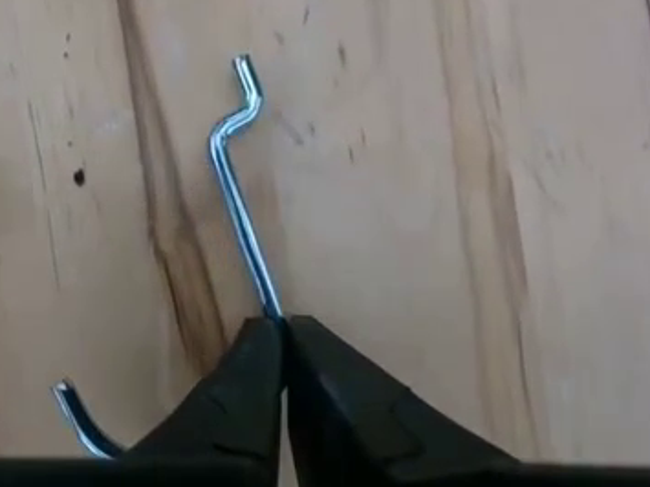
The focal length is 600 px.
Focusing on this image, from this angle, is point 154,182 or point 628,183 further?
point 628,183

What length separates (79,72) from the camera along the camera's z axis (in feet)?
0.304

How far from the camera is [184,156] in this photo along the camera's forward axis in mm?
97

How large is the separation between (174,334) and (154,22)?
5.3cm

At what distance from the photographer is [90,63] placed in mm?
93

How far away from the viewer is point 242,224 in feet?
0.326

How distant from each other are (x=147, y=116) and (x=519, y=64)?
0.067 meters

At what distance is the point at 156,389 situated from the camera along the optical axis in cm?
9.5

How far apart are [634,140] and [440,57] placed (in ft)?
0.129

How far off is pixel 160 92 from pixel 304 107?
0.081 feet

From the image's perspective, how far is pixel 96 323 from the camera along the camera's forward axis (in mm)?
93

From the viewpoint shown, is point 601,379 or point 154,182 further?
point 601,379

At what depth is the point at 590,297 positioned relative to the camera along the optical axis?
0.115 meters

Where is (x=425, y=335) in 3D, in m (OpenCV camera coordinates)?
(0.017, 0.016, 0.107)

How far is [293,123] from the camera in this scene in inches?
4.01

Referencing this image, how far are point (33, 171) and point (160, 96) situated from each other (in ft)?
0.080

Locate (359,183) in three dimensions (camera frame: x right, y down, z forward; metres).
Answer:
(0.006, -0.010, 0.105)

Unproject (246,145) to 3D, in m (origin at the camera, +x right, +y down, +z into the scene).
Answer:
(-0.014, -0.017, 0.100)

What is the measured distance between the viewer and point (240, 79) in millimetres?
99
